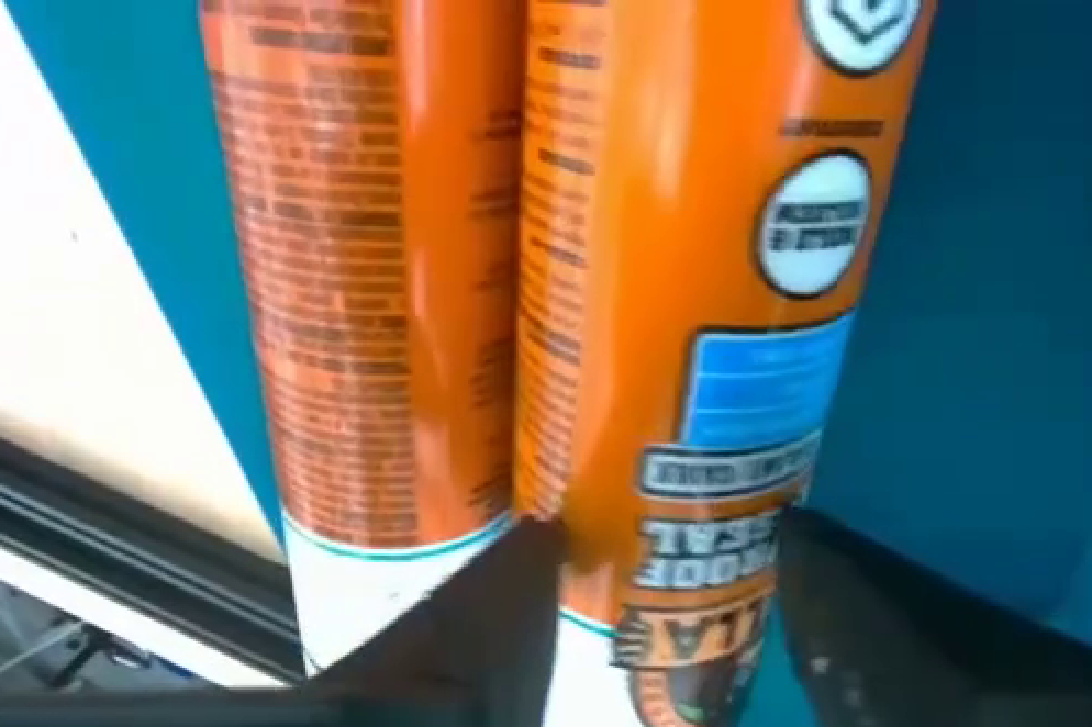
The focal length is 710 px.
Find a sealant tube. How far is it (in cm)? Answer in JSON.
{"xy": [363, 86], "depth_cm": 8.4}
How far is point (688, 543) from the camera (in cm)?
9.8
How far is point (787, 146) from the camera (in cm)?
7.5
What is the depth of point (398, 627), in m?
0.068
